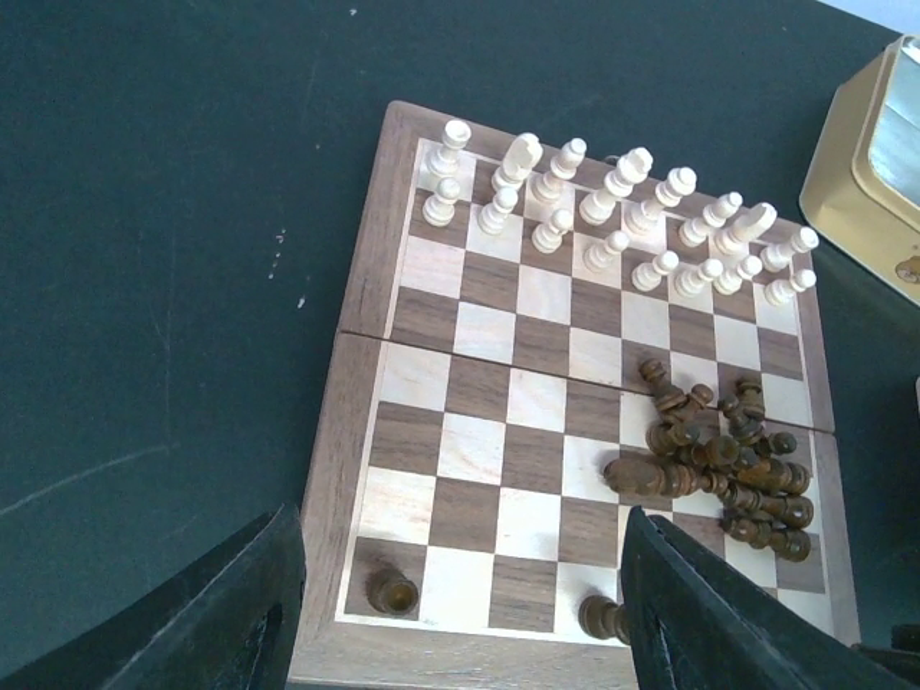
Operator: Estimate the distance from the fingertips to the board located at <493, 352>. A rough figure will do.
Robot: roughly 19 cm
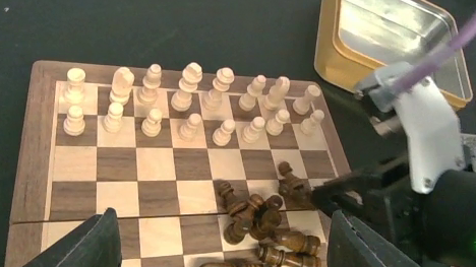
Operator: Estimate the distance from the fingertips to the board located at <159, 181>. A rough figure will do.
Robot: roughly 23 cm
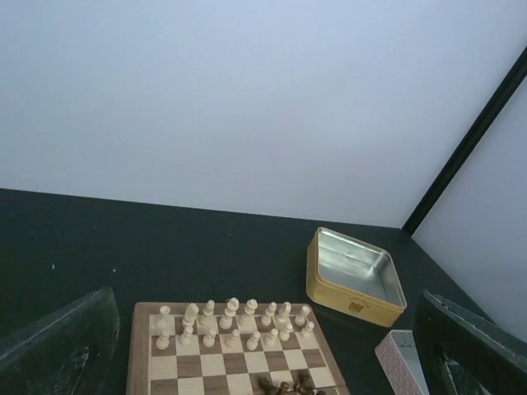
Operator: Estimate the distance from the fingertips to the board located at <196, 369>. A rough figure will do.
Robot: roughly 36 cm
